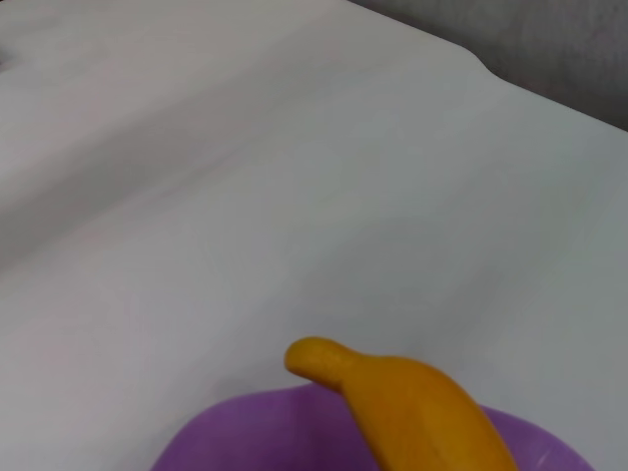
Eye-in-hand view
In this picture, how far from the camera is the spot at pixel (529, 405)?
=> 311 mm
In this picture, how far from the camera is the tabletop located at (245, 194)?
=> 417 mm
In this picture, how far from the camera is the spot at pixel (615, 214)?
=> 410 mm
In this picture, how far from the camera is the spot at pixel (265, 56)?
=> 545 mm
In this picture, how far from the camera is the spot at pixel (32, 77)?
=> 515 mm
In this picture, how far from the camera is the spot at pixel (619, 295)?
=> 362 mm
